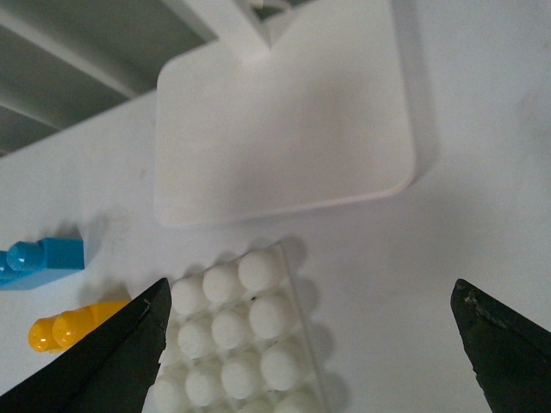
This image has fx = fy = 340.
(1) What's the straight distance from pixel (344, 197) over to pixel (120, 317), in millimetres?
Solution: 160
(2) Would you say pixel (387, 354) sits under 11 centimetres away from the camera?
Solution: no
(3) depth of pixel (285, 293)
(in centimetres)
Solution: 22.9
